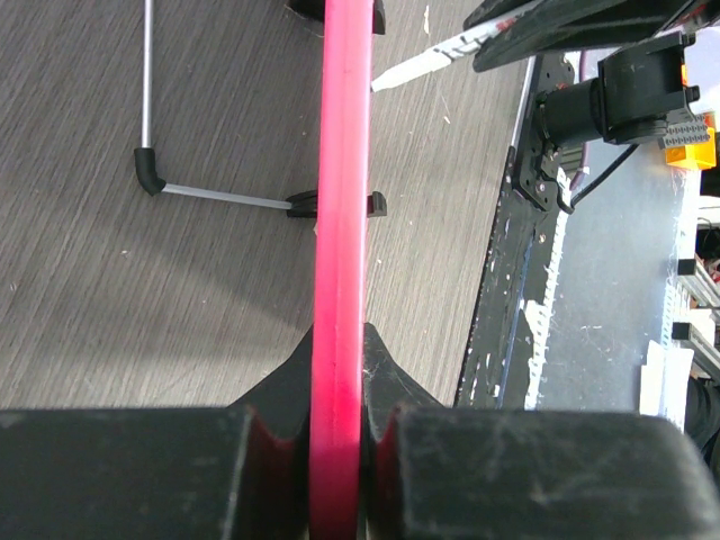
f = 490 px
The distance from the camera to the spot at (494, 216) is 49.2 centimetres.
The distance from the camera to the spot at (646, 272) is 75.1 centimetres.
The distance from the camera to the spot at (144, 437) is 3.3 centimetres.
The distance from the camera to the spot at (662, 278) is 79.3 centimetres.
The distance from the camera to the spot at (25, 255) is 22.9 centimetres.
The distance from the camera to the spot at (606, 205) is 66.6 centimetres.
